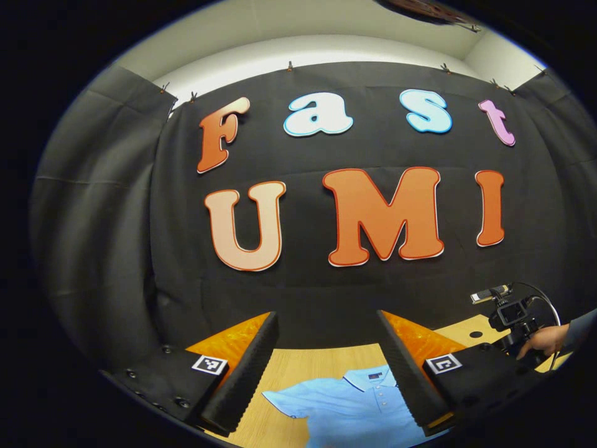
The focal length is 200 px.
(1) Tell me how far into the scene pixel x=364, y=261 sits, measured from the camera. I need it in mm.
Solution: 578 mm
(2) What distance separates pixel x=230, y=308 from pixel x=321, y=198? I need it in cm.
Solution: 57.4 cm
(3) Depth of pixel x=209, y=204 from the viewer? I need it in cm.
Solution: 69.6 cm
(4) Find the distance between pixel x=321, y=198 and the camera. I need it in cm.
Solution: 60.5 cm
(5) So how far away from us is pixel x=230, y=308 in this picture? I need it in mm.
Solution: 678 mm
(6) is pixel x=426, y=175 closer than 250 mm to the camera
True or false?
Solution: False
